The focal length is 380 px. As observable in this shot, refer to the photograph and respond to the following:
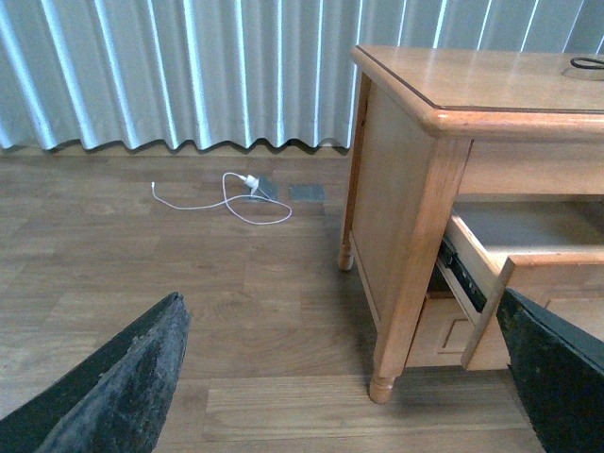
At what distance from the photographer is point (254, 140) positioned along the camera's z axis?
1.596 metres

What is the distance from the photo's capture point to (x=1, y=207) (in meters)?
1.170

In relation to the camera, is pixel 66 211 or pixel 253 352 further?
pixel 66 211

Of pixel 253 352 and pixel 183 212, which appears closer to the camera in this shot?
pixel 253 352

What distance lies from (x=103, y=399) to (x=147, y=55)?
1.537 metres

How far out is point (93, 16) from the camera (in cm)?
124.3

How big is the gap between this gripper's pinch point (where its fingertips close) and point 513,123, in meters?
0.333

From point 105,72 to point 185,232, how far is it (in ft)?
2.454

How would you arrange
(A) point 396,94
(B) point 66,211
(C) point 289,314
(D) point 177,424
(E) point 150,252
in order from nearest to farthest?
(A) point 396,94
(D) point 177,424
(C) point 289,314
(E) point 150,252
(B) point 66,211

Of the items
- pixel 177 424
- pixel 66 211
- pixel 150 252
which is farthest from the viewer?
pixel 66 211

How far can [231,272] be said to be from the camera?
94.7cm

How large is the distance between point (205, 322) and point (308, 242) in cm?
38.0

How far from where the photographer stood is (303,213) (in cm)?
119.3

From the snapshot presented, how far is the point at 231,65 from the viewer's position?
4.554 ft

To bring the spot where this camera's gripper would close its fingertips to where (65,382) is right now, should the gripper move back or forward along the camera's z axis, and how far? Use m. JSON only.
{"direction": "back", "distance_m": 0.035}

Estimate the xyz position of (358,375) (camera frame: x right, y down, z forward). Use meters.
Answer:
(0.106, 0.269, 0.705)

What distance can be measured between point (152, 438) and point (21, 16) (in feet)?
5.468

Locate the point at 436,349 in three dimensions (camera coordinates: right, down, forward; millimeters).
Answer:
(202, 176, 562)

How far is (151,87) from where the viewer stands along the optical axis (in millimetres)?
1421

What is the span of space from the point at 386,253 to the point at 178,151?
4.122ft

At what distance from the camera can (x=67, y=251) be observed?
3.259 feet

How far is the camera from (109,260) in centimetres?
96.9

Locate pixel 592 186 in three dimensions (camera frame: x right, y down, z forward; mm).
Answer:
(319, -50, 410)

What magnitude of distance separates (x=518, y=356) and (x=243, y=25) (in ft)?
4.811

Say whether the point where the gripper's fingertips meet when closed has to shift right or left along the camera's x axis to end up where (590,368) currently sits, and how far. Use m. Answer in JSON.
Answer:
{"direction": "right", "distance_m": 0.046}

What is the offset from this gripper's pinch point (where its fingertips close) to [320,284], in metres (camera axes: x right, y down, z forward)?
(0.036, 0.106, 0.815)

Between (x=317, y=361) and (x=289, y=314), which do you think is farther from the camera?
(x=289, y=314)
